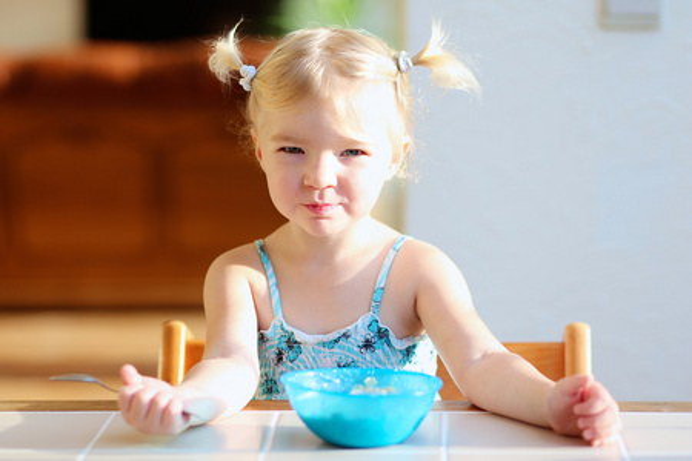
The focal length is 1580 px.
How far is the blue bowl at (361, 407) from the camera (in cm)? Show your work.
Edges: (281, 383), (442, 383)
True span ≈ 10.1 cm
Span in the image = 442 - 281 = 161 px
Distance = focal length · true span / span in the image = 1580 · 10.1 / 161 = 99.1 cm
